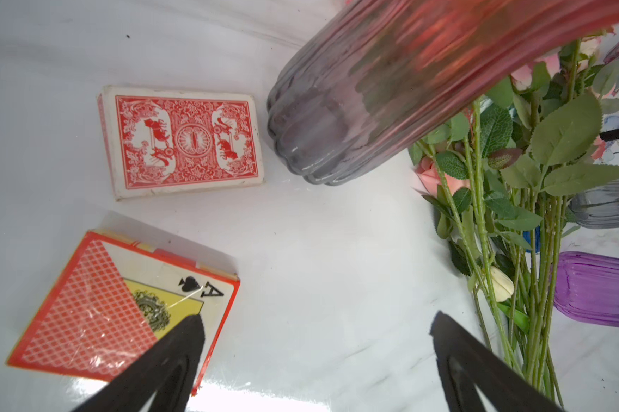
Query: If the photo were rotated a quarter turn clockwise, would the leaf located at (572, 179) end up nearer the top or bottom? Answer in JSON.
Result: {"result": "bottom"}
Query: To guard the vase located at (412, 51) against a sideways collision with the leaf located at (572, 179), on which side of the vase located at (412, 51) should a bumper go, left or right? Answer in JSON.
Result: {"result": "right"}
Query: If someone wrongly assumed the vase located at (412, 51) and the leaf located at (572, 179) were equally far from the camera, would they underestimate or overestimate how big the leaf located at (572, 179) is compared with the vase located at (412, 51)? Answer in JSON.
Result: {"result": "underestimate"}
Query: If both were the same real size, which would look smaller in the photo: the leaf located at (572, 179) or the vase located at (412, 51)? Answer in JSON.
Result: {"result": "the leaf"}
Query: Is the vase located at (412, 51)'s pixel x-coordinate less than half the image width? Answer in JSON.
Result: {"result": "no"}
